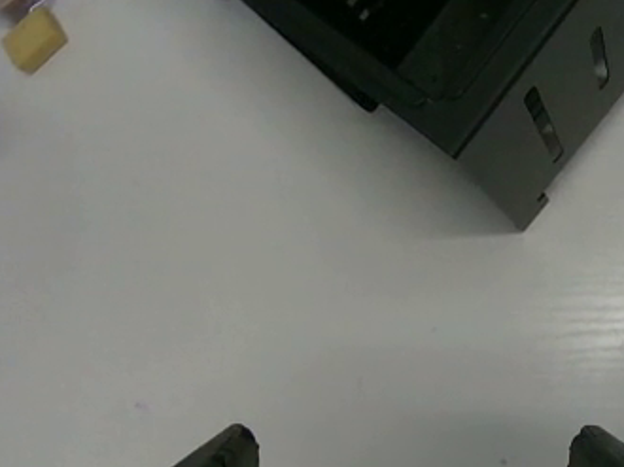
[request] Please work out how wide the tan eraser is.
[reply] approximately 3.5 centimetres
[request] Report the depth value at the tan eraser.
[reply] approximately 42.4 centimetres
